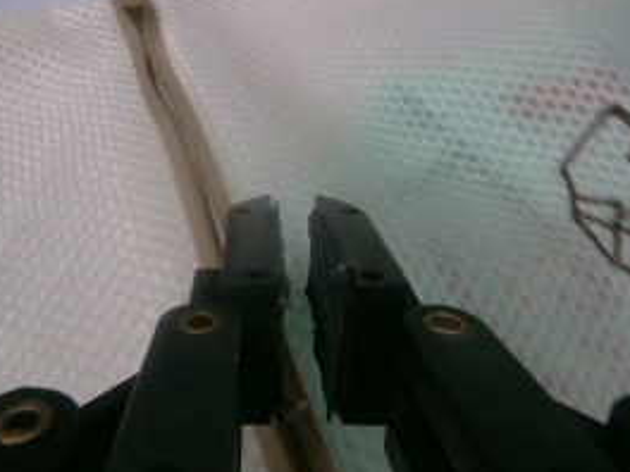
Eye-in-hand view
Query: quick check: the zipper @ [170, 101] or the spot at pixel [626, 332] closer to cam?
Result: The spot at pixel [626, 332] is closest.
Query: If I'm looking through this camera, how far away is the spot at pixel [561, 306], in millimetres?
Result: That's 139 millimetres.
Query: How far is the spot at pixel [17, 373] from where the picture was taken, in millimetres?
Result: Close to 113 millimetres.
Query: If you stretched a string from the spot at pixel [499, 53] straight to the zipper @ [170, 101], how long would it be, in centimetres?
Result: Looks like 10.4 centimetres.
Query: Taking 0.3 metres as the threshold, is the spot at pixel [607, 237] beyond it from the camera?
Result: No
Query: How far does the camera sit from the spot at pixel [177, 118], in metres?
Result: That's 0.156 metres.
